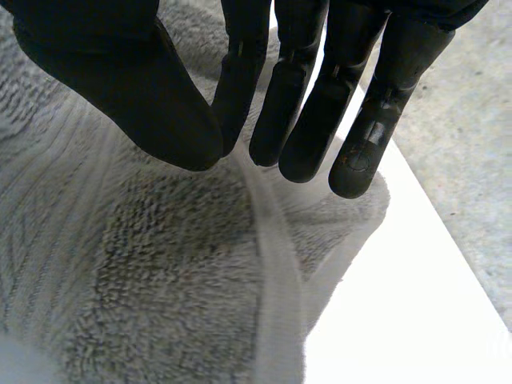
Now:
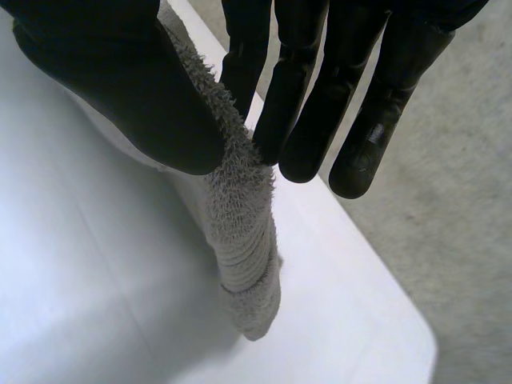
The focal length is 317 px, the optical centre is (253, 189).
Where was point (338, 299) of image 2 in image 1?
[429, 311]
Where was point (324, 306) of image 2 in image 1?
[413, 322]
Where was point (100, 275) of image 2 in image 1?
out of view
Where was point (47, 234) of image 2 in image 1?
out of view
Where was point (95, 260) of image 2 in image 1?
out of view
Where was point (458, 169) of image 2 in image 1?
out of view
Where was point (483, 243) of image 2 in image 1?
out of view
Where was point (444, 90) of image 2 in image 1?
out of view
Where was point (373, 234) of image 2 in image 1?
[456, 215]
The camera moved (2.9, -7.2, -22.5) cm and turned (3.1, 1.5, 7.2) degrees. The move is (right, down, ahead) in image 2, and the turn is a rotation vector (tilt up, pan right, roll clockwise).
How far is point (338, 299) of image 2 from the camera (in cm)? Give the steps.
Match in image 1: (429, 311)
Lens distortion: small
With the camera's turn undone = (429, 311) rotated by (-3.1, -1.5, -7.2) degrees = (437, 306)
Parallax in x = 437 - 338 = 99 px
Pixels from centre = 437 - 253 = 184 px
Depth = (focal length * move right - pixels from centre * move ahead) / parallax = (317 * 2.9 - 184 * (-22.5)) / 99 = (919.3 - (-4140)) / 99 = 5059.3 / 99 = 51.1 cm
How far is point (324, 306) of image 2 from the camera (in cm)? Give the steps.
Match in image 1: (413, 322)
Lens distortion: small
With the camera's turn undone = (413, 322) rotated by (-3.1, -1.5, -7.2) degrees = (423, 320)
Parallax in x = 423 - 324 = 99 px
Pixels from centre = 423 - 253 = 170 px
Depth = (focal length * move right - pixels from centre * move ahead) / parallax = (317 * 2.9 - 170 * (-22.5)) / 99 = (919.3 - (-3825)) / 99 = 4744.3 / 99 = 47.9 cm
